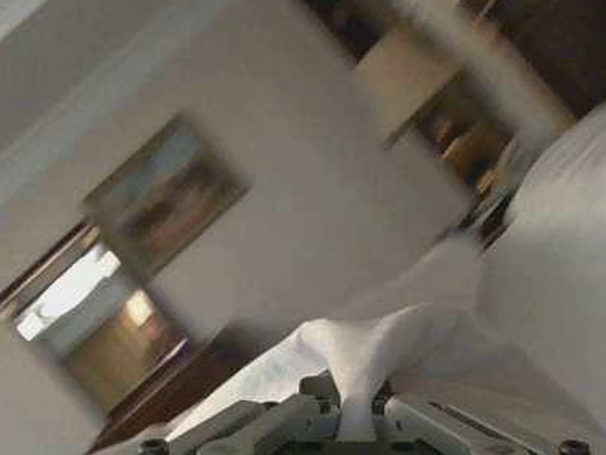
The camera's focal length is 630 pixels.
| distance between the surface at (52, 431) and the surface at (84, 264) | 0.95m |
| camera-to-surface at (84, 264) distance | 3.59m |
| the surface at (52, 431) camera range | 3.51m |
